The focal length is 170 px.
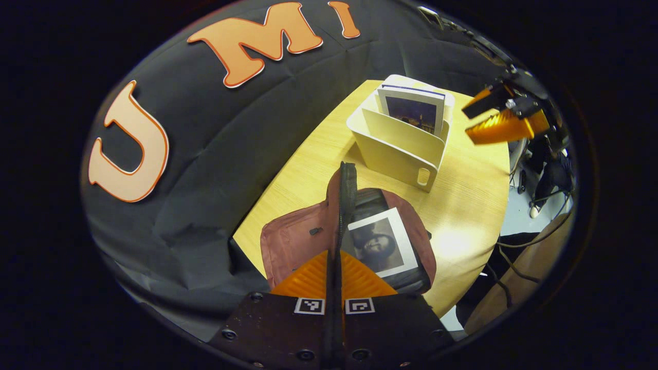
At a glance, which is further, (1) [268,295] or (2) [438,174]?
(2) [438,174]

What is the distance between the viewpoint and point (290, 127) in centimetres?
52.4

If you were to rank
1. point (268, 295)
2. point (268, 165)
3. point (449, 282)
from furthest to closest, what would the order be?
point (268, 165), point (449, 282), point (268, 295)

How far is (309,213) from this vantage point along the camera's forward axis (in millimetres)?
384

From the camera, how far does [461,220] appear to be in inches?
12.74

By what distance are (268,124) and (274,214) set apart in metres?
0.341

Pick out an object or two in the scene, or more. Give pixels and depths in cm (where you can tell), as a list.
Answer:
- schoolbag (293, 239): 36.2 cm
- book (383, 244)
- pale wooden table (473, 205)
- cream bookshelf (396, 146)

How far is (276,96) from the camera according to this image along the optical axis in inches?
15.50

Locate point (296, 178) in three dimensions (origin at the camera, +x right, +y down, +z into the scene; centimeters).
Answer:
(-11.5, -3.9, 58.6)

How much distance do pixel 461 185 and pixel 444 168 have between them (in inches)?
3.23

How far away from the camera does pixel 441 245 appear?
318 mm

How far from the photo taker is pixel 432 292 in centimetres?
26.6

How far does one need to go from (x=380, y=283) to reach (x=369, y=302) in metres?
0.027

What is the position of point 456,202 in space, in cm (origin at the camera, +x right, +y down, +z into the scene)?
(35.4, 4.8, 35.1)

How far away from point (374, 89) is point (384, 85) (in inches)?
19.66

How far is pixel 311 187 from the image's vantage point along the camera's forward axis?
546mm

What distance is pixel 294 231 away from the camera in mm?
369

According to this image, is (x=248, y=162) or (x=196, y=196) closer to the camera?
(x=196, y=196)
